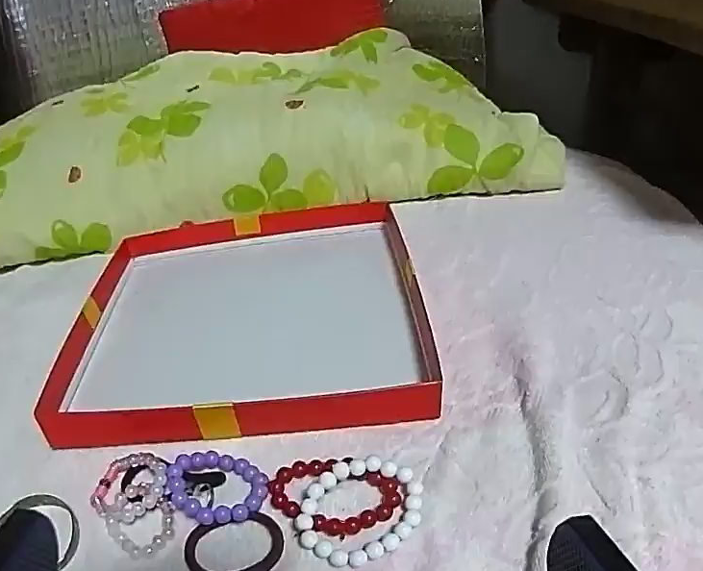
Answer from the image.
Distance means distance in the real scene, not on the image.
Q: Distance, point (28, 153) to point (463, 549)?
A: ~63.8 cm
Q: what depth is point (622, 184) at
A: ~67.0 cm
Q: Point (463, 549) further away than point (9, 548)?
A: yes
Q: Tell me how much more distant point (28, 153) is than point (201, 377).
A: ~21.9 cm
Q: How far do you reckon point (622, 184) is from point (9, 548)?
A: ~73.0 cm
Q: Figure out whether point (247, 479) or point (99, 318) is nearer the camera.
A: point (247, 479)
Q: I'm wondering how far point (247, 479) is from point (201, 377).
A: ~10.7 cm
